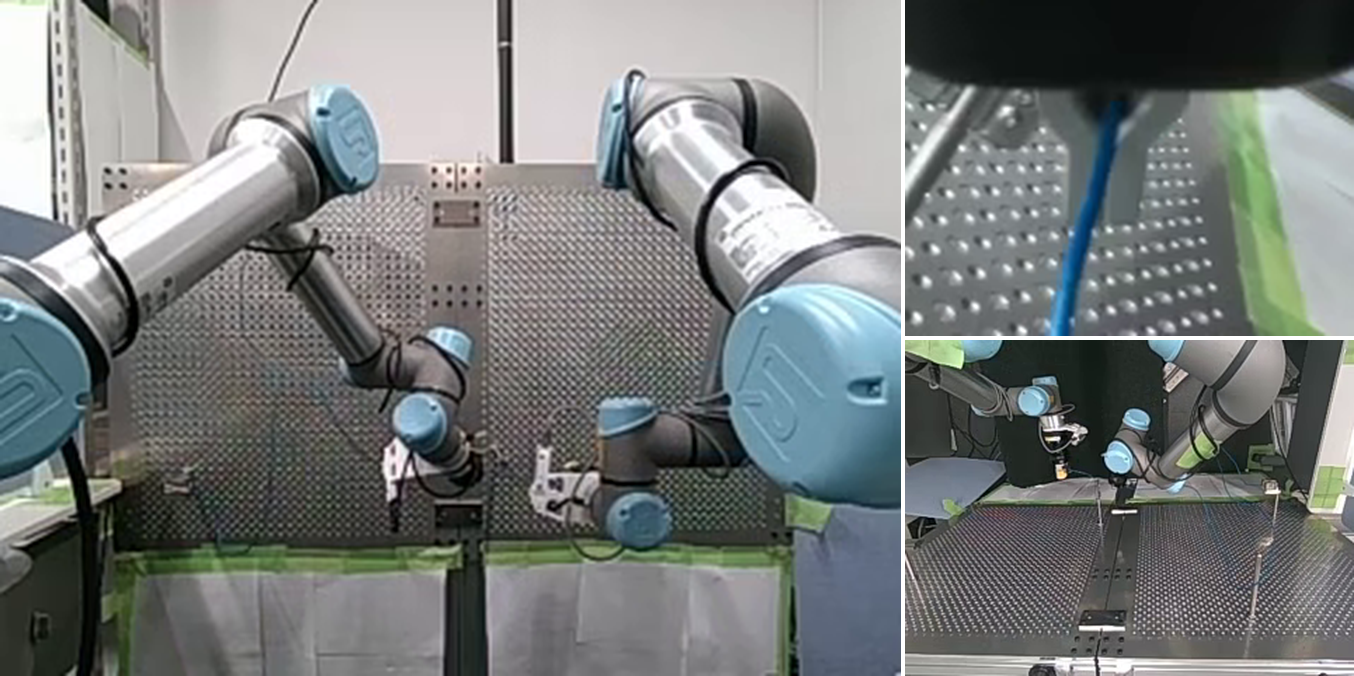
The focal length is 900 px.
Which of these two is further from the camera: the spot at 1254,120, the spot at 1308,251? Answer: The spot at 1254,120
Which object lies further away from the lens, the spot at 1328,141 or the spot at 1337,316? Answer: The spot at 1328,141
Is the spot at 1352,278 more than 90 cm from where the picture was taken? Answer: No
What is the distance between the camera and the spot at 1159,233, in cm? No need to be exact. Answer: 46 cm
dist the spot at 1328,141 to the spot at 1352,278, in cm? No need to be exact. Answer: 23 cm
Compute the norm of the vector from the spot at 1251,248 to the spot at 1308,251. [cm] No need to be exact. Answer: 7 cm
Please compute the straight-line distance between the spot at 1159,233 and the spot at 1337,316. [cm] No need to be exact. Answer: 12 cm
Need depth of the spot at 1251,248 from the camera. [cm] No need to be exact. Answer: 51 cm
